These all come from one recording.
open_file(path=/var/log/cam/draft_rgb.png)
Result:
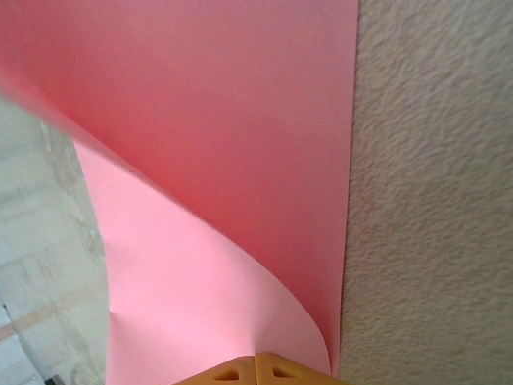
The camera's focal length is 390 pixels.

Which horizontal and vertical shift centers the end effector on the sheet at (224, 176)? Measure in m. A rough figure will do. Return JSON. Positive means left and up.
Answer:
{"left_m": 0.01, "up_m": 0.05}
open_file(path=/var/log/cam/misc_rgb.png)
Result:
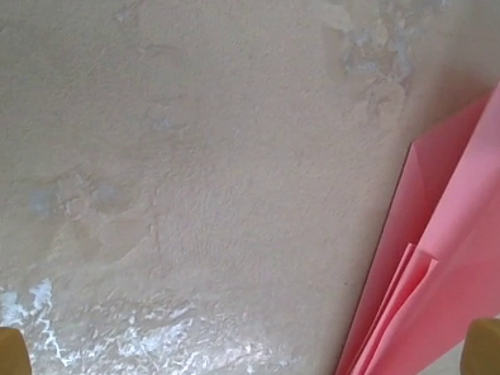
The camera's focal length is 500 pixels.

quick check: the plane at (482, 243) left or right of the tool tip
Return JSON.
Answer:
{"estimate": "right"}
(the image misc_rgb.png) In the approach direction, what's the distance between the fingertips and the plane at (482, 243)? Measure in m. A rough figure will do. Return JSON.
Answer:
{"estimate_m": 0.14}
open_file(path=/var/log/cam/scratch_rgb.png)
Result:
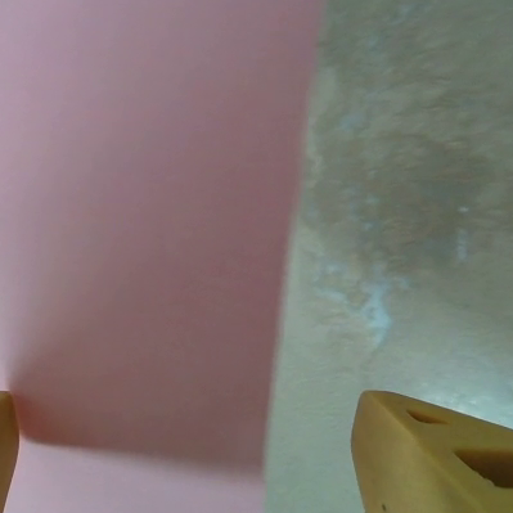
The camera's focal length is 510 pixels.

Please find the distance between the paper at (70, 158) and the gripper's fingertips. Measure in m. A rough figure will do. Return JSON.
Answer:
{"estimate_m": 0.05}
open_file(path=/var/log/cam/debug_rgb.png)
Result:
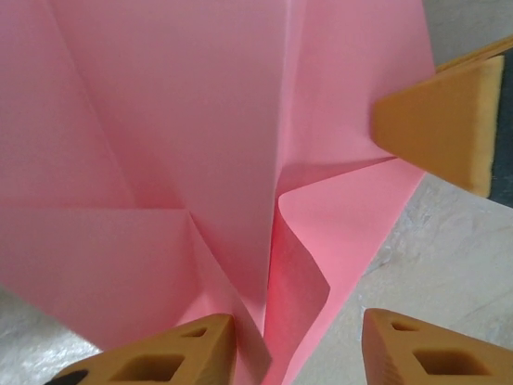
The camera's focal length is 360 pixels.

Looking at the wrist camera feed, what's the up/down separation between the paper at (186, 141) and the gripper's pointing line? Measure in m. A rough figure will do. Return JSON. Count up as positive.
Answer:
{"up_m": 0.04}
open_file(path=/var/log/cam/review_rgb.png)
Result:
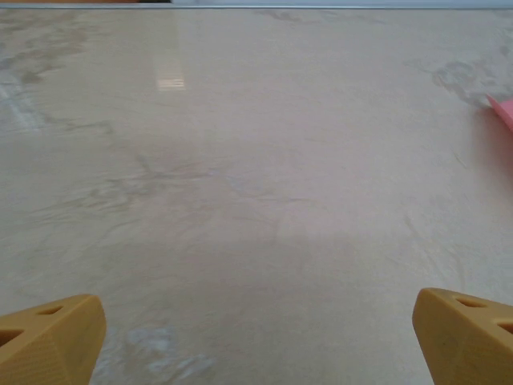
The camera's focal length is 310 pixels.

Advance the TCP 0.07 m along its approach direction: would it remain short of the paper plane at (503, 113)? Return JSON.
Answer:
{"estimate": true}
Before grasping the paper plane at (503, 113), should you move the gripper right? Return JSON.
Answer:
{"estimate": true}
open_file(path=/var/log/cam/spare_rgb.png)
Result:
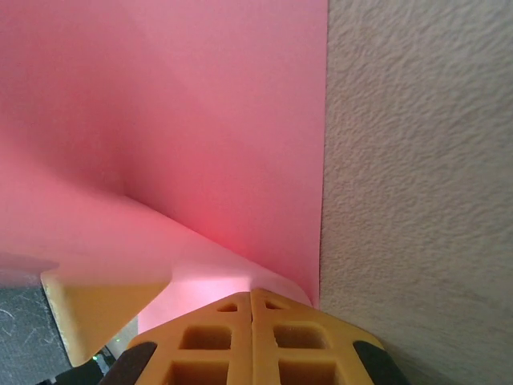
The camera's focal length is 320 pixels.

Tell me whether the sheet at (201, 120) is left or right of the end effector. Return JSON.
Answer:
{"estimate": "left"}
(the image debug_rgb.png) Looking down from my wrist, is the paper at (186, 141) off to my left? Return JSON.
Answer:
{"estimate": true}
